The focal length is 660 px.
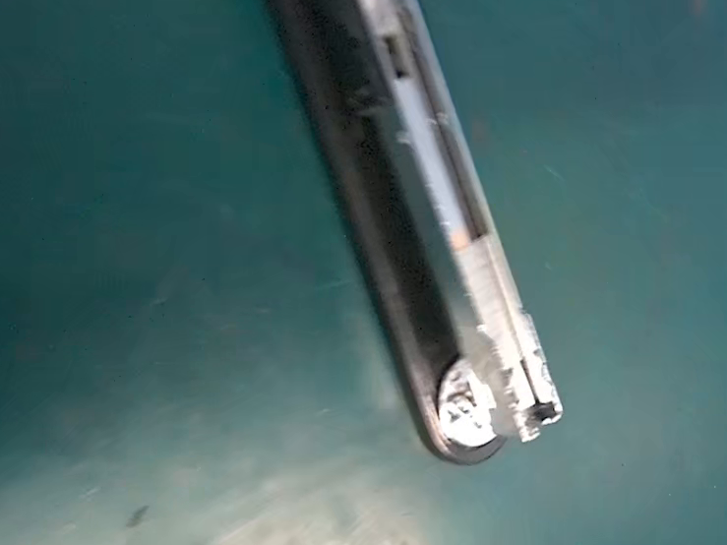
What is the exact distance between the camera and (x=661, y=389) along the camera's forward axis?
255mm

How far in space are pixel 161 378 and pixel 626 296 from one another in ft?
0.56

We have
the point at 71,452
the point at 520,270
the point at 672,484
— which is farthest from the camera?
the point at 672,484

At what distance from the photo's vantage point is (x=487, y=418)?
0.20 m

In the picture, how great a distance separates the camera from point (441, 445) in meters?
0.20

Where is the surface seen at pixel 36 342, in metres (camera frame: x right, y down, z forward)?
(-0.071, 0.015, 0.160)

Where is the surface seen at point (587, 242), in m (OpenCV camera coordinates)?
(0.085, -0.010, 0.237)

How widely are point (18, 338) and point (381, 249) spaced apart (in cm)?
8.9

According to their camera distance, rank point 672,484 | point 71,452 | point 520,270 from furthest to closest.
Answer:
point 672,484, point 520,270, point 71,452

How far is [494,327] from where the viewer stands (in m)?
0.18

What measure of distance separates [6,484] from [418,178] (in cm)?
11.5

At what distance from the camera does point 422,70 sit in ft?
0.57

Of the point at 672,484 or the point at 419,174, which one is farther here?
the point at 672,484

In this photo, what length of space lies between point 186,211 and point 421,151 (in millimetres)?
61

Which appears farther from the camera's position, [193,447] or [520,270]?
[520,270]

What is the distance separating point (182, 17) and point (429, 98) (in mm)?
64

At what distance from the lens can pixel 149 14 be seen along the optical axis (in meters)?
0.17

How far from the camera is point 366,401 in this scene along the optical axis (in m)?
0.20

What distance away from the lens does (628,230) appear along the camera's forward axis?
24.7 cm

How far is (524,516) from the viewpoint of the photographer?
223 mm

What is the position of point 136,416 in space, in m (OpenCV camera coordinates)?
(-0.053, 0.033, 0.169)

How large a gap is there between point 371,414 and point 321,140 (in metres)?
0.07

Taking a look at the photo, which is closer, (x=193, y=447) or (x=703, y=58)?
(x=193, y=447)
